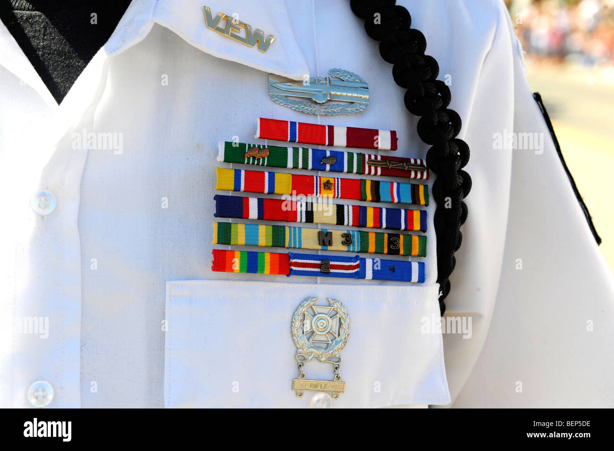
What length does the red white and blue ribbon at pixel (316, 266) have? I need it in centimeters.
10.3 centimeters
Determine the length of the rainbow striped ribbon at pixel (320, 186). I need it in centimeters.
10.5 centimeters
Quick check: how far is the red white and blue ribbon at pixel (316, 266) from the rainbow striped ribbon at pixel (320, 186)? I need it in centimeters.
4.0 centimeters
